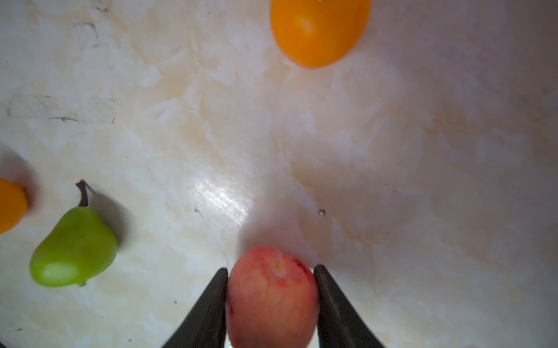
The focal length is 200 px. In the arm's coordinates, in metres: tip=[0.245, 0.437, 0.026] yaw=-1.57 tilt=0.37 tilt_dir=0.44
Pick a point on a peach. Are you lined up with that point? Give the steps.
Peach: pixel (272, 289)
Spot straight below the gripper: (269, 276)
Offset right in the image ≈ 0.004 m
Offset up in the image ≈ 0.010 m (measured in the arm's xy plane; from this camera angle, the point appears below the landing spot)
Image right, in the arm's axes = (cos(yaw), sin(yaw)) = (cos(-1.57), sin(-1.57)) = (0.001, -1.000)
Image up, in the arm's axes = (-sin(yaw), cos(yaw)) = (1.000, 0.001)
Move = offset right × image right + offset up × image up = 0.004 × (0.001, -1.000) + 0.010 × (1.000, 0.001) = (0.010, -0.004) m
Goal = tip + move = (0.245, 0.437) + (0.010, -0.004) = (0.255, 0.433) m
Distance to move = √(0.010² + (-0.004)²) = 0.011 m
Lined up (within 0.02 m)? 0.011 < 0.02, so yes
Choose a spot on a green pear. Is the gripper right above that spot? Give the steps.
Green pear: pixel (74, 254)
Spot straight below the gripper: (269, 276)
Offset right in the image ≈ -0.092 m
Offset up in the image ≈ 0.011 m
Image right, in the arm's axes = (cos(yaw), sin(yaw)) = (cos(-1.57), sin(-1.57)) = (0.001, -1.000)
Image up, in the arm's axes = (-sin(yaw), cos(yaw)) = (1.000, 0.001)
Move = offset right × image right + offset up × image up = -0.092 × (0.001, -1.000) + 0.011 × (1.000, 0.001) = (0.011, 0.092) m
Goal = tip + move = (0.245, 0.437) + (0.011, 0.092) = (0.256, 0.529) m
Distance to move = √(0.011² + 0.092²) = 0.093 m
Lined up (within 0.02 m)? 0.093 ≥ 0.02, so no
